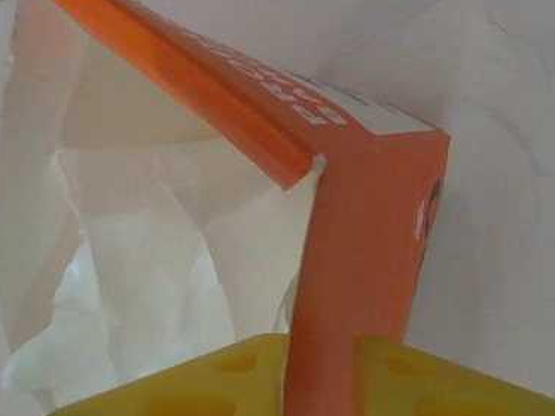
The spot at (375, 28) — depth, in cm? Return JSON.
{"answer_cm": 20}
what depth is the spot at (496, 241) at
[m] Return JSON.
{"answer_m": 0.20}
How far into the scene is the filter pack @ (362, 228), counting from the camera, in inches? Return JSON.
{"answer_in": 4}
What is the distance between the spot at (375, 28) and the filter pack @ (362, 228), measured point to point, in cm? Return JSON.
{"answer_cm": 12}
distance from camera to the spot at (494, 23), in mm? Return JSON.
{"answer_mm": 188}
